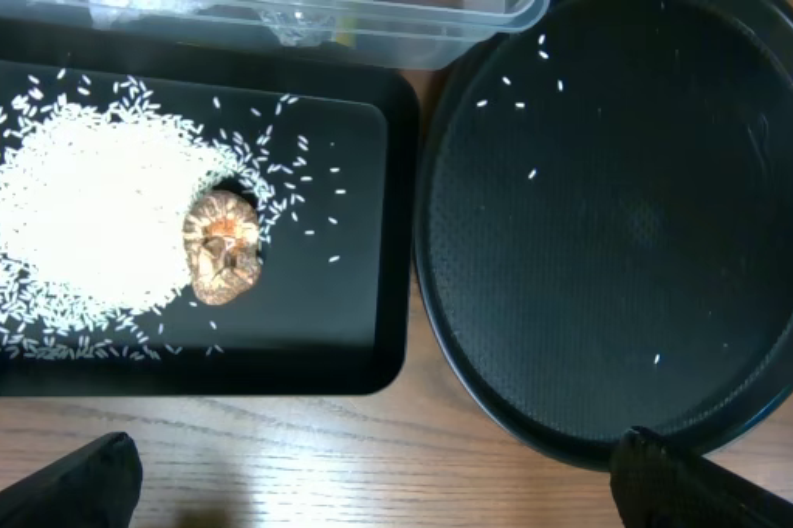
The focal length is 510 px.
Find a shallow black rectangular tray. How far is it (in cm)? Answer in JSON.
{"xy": [313, 330], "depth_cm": 32.3}
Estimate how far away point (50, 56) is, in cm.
26.9
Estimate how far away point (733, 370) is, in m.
0.40
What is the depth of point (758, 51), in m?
0.37
